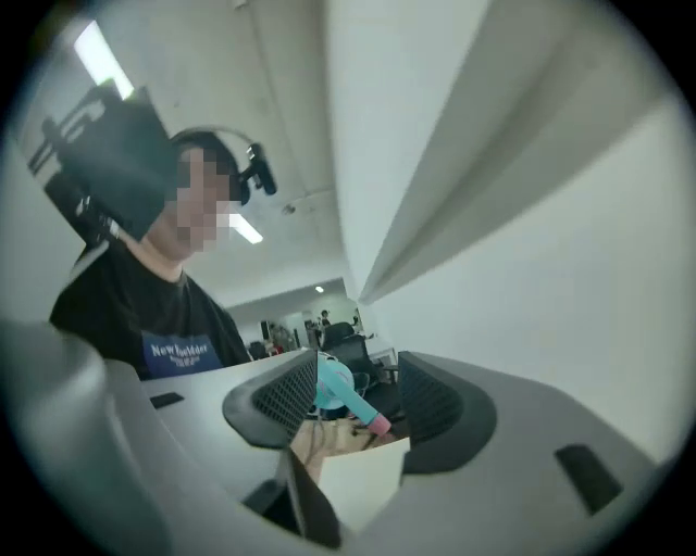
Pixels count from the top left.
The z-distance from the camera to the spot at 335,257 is 3.90 m.
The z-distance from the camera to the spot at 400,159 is 0.33 m.
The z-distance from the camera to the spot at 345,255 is 3.91 m.
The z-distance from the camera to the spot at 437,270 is 0.60 m.
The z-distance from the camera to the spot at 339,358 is 1.56 m.
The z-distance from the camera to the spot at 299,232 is 3.57 m.
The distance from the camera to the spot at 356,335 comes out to 1.79 m.
